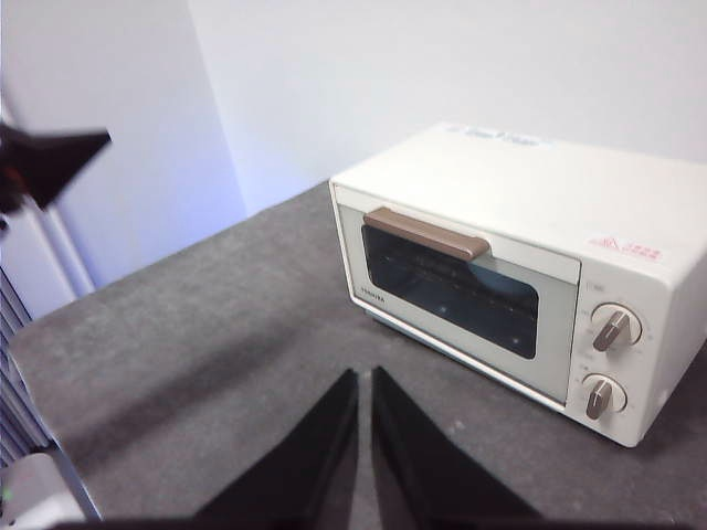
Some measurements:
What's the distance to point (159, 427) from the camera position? Roughly 552 mm.
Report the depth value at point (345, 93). I'd estimate 1007 mm.
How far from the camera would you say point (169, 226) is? Looks like 1480 mm.
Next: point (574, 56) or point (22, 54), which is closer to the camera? Point (574, 56) is nearer.
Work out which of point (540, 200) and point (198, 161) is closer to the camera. The nearer one is point (540, 200).
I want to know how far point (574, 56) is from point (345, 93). Close to 462 mm.
